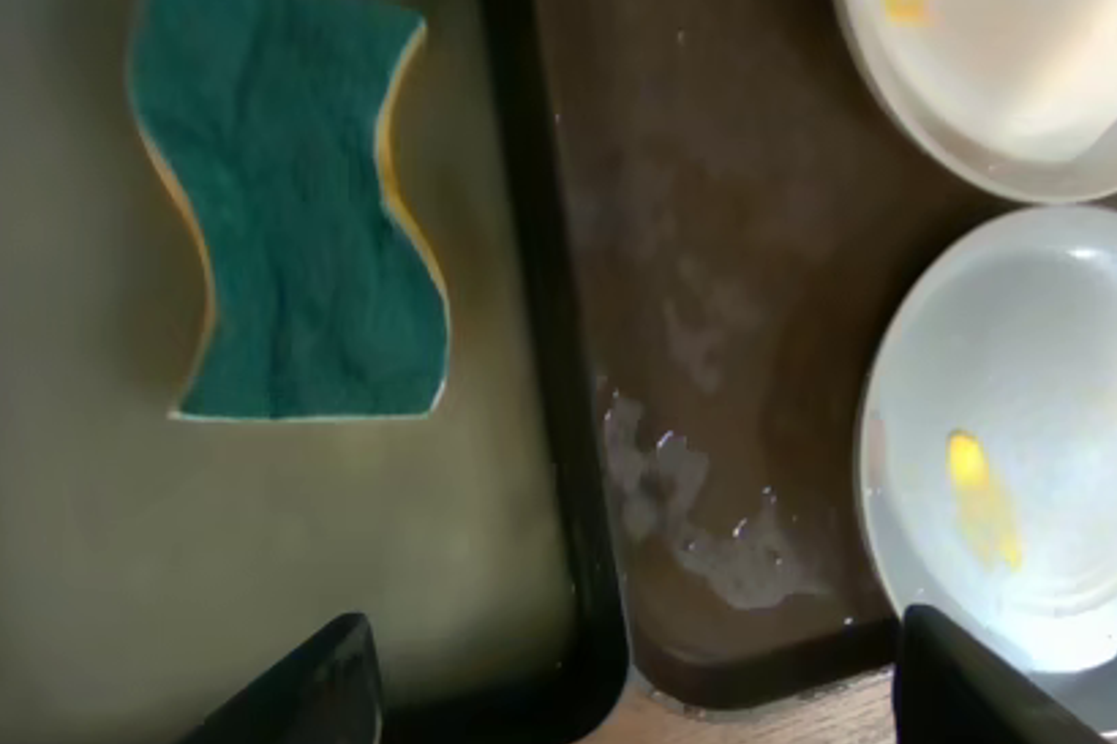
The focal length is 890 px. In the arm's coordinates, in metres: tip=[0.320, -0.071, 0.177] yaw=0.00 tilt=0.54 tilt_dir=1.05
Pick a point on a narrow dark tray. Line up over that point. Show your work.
Narrow dark tray: at (497, 726)
Where the gripper would land: (463, 458)
Error right in the image ≈ 0.010 m
Error up in the image ≈ -0.079 m
Image right, in the arm's axes = (cos(yaw), sin(yaw)) = (cos(0.00), sin(0.00)) = (1.000, 0.000)
Image up, in the arm's axes = (-sin(yaw), cos(yaw)) = (0.000, 1.000)
Move = error right × image right + error up × image up = 0.010 × (1.000, 0.000) + (-0.079) × (0.000, 1.000) = (0.010, -0.079) m
New position = tip + move = (0.320, -0.071) + (0.010, -0.079) = (0.330, -0.150) m
Length of the move = √(0.010² + (-0.079)²) = 0.080 m
Lined up before moving (within 0.02 m)? 0.080 ≥ 0.02, so no
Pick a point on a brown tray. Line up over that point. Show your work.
Brown tray: at (764, 216)
Where the gripper would land: (463, 458)
Error right in the image ≈ 0.100 m
Error up in the image ≈ 0.080 m
Image right, in the arm's axes = (cos(yaw), sin(yaw)) = (cos(0.00), sin(0.00)) = (1.000, 0.000)
Image up, in the arm's axes = (-sin(yaw), cos(yaw)) = (0.000, 1.000)
Move = error right × image right + error up × image up = 0.100 × (1.000, 0.000) + 0.080 × (0.000, 1.000) = (0.100, 0.080) m
New position = tip + move = (0.320, -0.071) + (0.100, 0.080) = (0.420, 0.009) m
Length of the move = √(0.100² + 0.080²) = 0.128 m
Lined up before moving (within 0.02 m)? 0.128 ≥ 0.02, so no
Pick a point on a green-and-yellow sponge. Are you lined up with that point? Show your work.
Green-and-yellow sponge: at (268, 58)
Where the gripper would land: (463, 458)
Error right in the image ≈ -0.054 m
Error up in the image ≈ 0.107 m
Image right, in the arm's axes = (cos(yaw), sin(yaw)) = (cos(0.00), sin(0.00)) = (1.000, 0.000)
Image up, in the arm's axes = (-sin(yaw), cos(yaw)) = (0.000, 1.000)
Move = error right × image right + error up × image up = -0.054 × (1.000, 0.000) + 0.107 × (0.000, 1.000) = (-0.054, 0.107) m
New position = tip + move = (0.320, -0.071) + (-0.054, 0.107) = (0.266, 0.036) m
Length of the move = √((-0.054)² + 0.107²) = 0.120 m
Lined up (within 0.02 m)? 0.120 ≥ 0.02, so no
